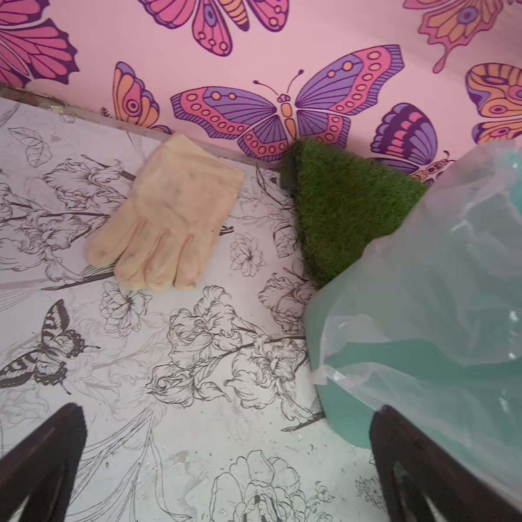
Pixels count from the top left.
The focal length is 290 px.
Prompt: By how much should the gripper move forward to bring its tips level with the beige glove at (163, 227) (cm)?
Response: around 29.7 cm

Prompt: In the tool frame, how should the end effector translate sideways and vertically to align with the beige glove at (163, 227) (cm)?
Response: left: 8.6 cm, down: 5.4 cm

